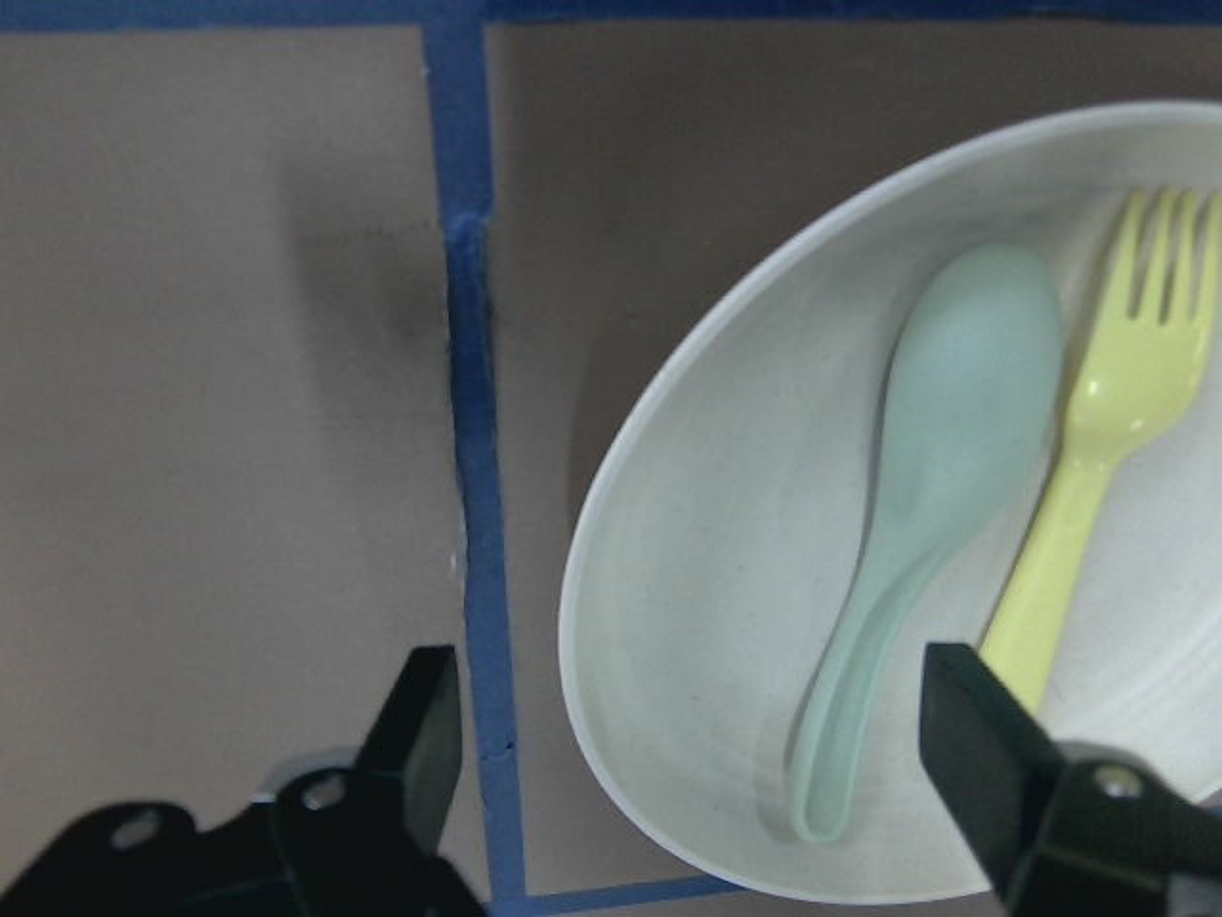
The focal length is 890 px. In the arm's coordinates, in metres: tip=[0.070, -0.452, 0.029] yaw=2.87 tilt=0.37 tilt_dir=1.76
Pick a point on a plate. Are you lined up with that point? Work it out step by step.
Plate: pixel (715, 549)
Spot straight below the gripper: (647, 533)
Offset right in the picture ≈ 0.015 m
Offset up in the picture ≈ -0.007 m
Picture right, in the arm's axes = (cos(yaw), sin(yaw)) = (cos(2.87), sin(2.87)) = (-0.963, 0.268)
Picture up, in the arm's axes = (-sin(yaw), cos(yaw)) = (-0.268, -0.963)
Move = offset right * picture right + offset up * picture up = 0.015 * (-0.963, 0.268) + (-0.007) * (-0.268, -0.963) = (-0.013, 0.011) m
Target = tip + move = (0.070, -0.452) + (-0.013, 0.011) = (0.057, -0.441) m
Length of the move = sqrt((-0.013)^2 + 0.011^2) = 0.017 m
Lined up (within 0.02 m)? 0.017 < 0.02, so yes
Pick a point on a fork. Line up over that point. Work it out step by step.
Fork: pixel (1142, 363)
Spot straight below the gripper: (647, 533)
Offset right in the picture ≈ 0.096 m
Offset up in the picture ≈ 0.039 m
Picture right, in the arm's axes = (cos(yaw), sin(yaw)) = (cos(2.87), sin(2.87)) = (-0.963, 0.268)
Picture up, in the arm's axes = (-sin(yaw), cos(yaw)) = (-0.268, -0.963)
Move = offset right * picture right + offset up * picture up = 0.096 * (-0.963, 0.268) + 0.039 * (-0.268, -0.963) = (-0.103, -0.012) m
Target = tip + move = (0.070, -0.452) + (-0.103, -0.012) = (-0.033, -0.464) m
Length of the move = sqrt((-0.103)^2 + (-0.012)^2) = 0.104 m
Already lined up (within 0.02 m)? 0.104 >= 0.02, so no
